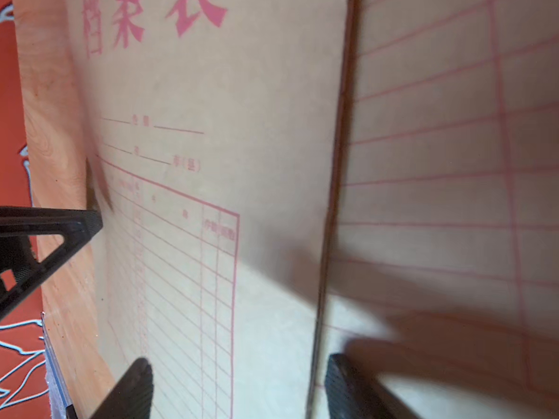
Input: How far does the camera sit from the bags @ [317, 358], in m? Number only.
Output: 0.102
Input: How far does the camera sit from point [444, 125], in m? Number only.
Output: 0.069
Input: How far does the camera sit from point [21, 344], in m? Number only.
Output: 0.595
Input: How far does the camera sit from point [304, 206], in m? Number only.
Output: 0.093
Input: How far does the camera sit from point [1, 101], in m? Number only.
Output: 0.450
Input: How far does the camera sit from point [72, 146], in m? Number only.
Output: 0.273
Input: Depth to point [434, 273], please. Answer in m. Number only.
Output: 0.075
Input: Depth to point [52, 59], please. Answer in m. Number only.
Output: 0.286
